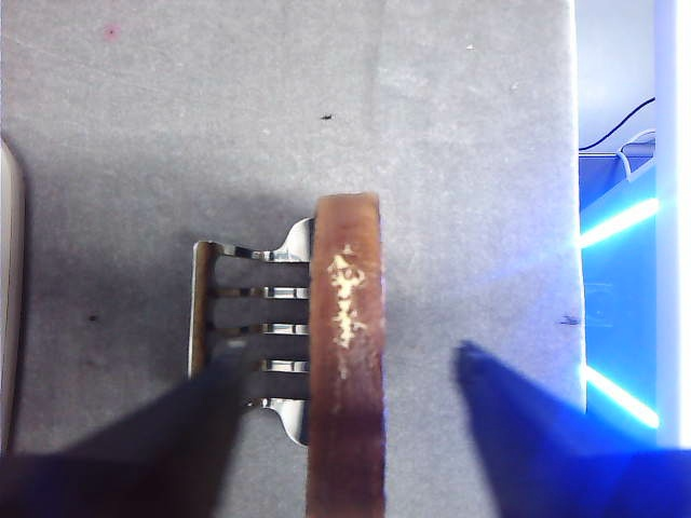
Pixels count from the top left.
For this image, determine the depth of pixel (435, 159).

Roughly 25.9 cm from the viewpoint.

Quick one: depth of pixel (179, 354)?

Roughly 26.5 cm.

I'd like to know the distance between pixel (175, 208) and pixel (256, 152).

Roughly 5.4 cm in a straight line.

For this image, is the camera closer to pixel (256, 152) or not, when compared with pixel (333, 441)? True or false?

false

Find the depth of pixel (300, 294).

Its depth is about 26.0 cm.

Compute the depth of pixel (175, 208) in camera coordinates.

About 27.0 cm.

Checking: how far is pixel (363, 145) from my camera right now?

Its depth is about 26.3 cm.

